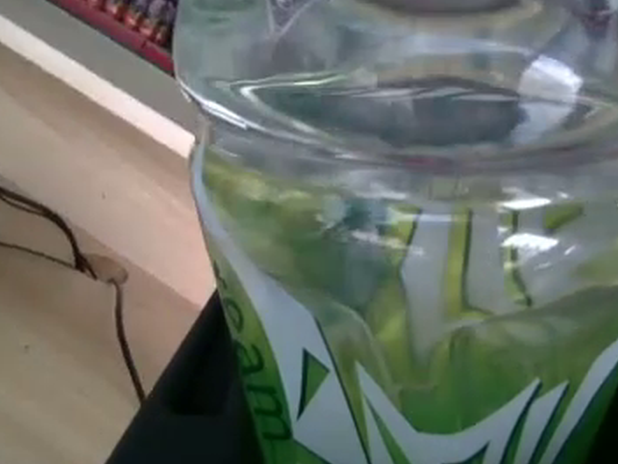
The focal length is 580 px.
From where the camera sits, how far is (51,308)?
1.573ft

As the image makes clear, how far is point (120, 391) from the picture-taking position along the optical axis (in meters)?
0.43

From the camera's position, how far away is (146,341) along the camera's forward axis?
19.29 inches

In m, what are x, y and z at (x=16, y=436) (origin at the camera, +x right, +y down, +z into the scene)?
(-0.173, 0.123, 0.356)

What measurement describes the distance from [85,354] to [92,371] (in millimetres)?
19

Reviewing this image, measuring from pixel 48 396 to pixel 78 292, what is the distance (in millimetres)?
133

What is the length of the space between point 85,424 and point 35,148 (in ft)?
1.09

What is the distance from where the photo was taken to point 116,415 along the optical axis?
404 millimetres

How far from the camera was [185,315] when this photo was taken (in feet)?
1.81

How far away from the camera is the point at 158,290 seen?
22.52 inches

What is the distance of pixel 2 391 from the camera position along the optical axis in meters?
0.38

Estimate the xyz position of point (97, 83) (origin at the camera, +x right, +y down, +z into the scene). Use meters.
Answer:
(-0.162, -0.113, 0.471)

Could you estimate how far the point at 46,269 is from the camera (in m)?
0.52

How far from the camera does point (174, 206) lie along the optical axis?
1.856 feet

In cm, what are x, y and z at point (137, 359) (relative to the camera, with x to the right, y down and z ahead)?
(-13.4, 10.2, 46.7)
